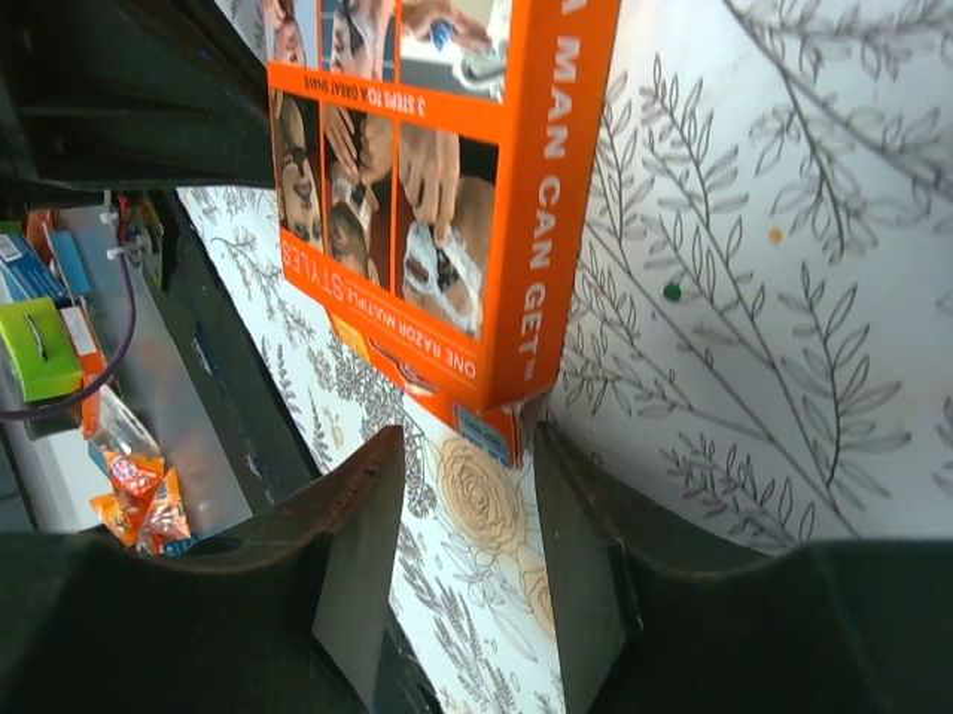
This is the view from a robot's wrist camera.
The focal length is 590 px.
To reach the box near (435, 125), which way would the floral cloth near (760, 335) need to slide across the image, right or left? Left
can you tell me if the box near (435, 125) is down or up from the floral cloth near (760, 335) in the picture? Up
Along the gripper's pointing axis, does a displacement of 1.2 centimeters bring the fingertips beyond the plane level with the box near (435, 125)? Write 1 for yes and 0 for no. 0
